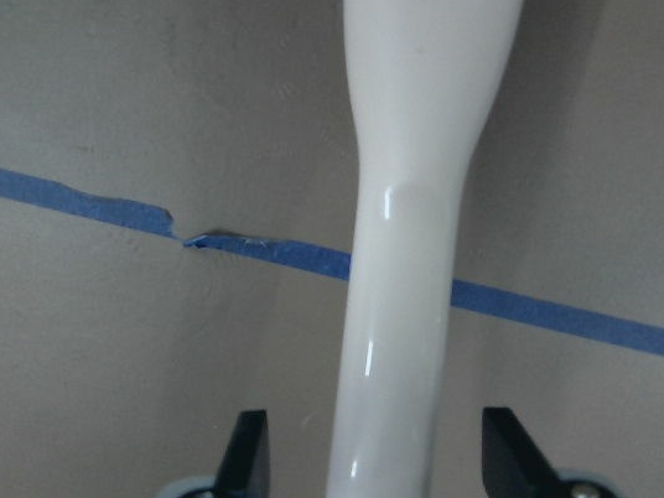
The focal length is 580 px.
Which of the point at (301, 395) and the point at (211, 30) is the camera farther from? the point at (301, 395)
How far does the point at (301, 395) sit from the point at (222, 420) in metres? Round it. approx. 0.03 m
What depth would a depth sensor at the camera report for the point at (439, 442) in metres? Round it. approx. 0.21 m
Find the real distance, not the image one, between the point at (17, 192) and the point at (211, 30). Measure in metres. Round it. approx. 0.09 m
Where along the depth axis is the point at (222, 420), counting from the camera in metres? Round it. approx. 0.22 m
